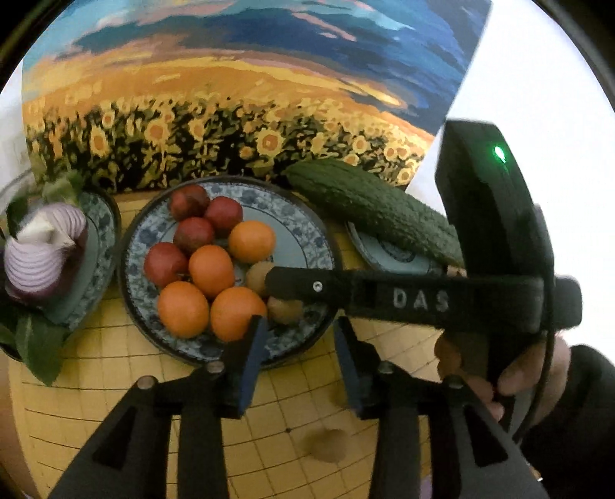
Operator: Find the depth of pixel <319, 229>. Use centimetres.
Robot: 21.3 cm
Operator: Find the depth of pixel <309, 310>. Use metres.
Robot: 0.171 m
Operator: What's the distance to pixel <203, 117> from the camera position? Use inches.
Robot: 6.7 in
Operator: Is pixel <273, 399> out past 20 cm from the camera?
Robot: no
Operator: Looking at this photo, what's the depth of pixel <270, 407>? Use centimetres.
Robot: 13.3 cm
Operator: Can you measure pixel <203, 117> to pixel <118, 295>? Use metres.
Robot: 0.165 m
